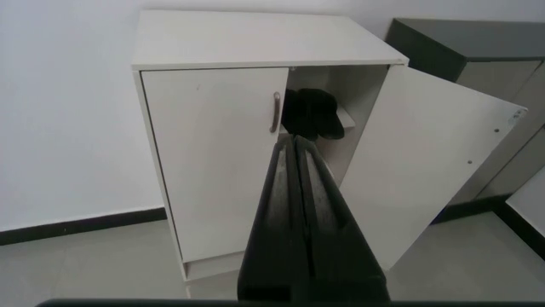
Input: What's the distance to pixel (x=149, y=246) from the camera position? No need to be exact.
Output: 0.70 meters
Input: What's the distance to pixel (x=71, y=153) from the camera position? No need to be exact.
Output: 0.56 meters
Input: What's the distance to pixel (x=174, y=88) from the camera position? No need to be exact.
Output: 0.31 meters
